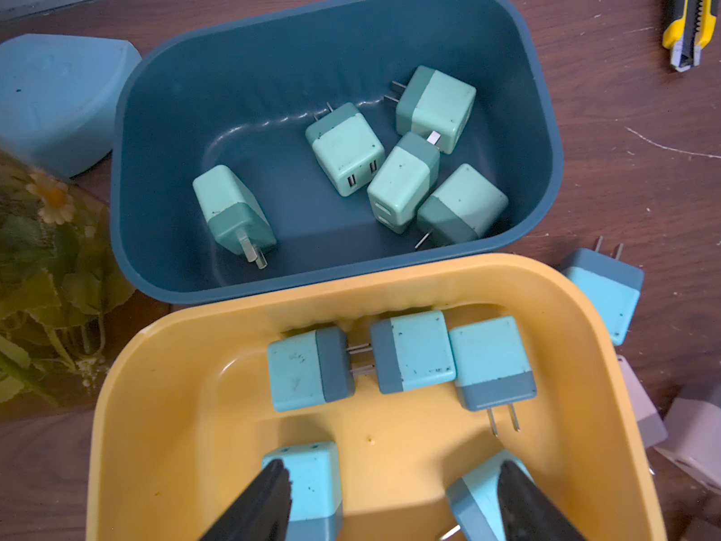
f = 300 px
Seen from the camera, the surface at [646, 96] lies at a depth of 9 inches.
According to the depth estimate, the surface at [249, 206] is 8 inches from the camera.
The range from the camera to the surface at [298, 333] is 8 inches.
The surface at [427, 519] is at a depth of 7 inches.
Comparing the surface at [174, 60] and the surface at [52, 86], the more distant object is the surface at [52, 86].
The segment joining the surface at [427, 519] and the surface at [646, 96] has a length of 13 inches.
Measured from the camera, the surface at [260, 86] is 9 inches away.
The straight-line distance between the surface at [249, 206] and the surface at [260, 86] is 4 inches.
